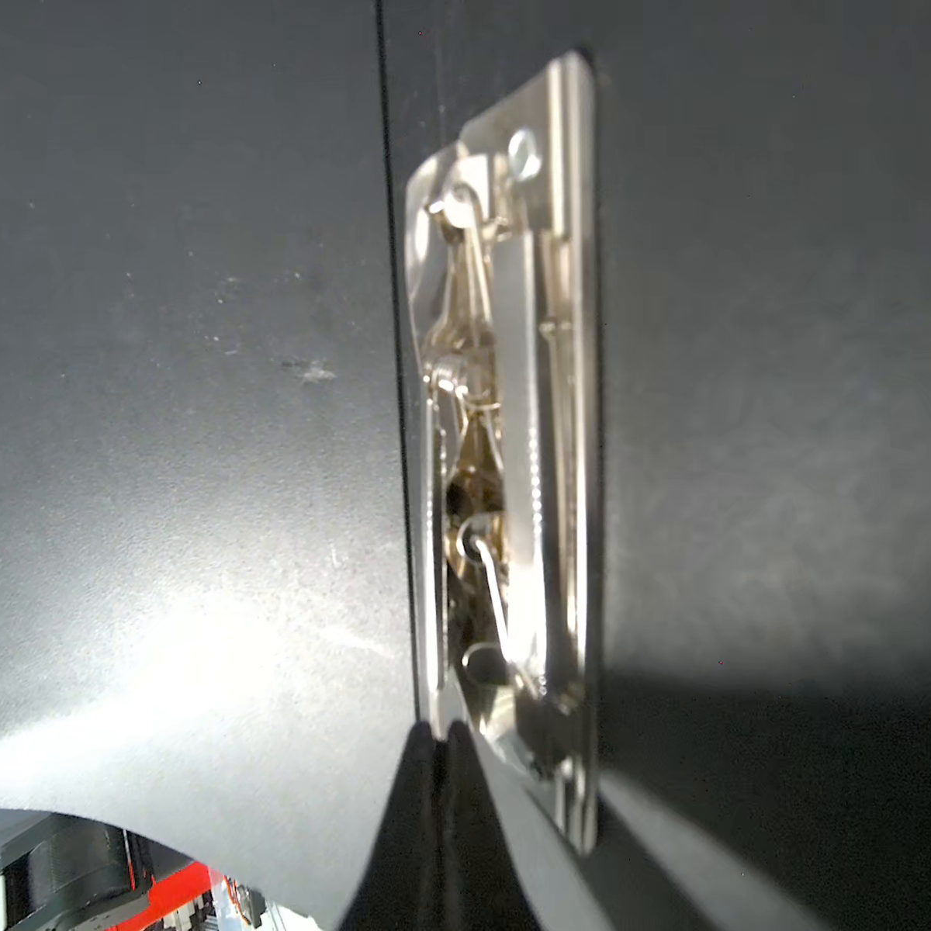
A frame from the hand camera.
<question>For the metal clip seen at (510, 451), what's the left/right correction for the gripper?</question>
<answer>0.011 m to the right.</answer>
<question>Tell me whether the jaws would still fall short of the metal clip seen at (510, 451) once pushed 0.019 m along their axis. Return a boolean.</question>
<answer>False</answer>
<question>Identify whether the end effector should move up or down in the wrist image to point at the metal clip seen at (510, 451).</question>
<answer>Up.</answer>
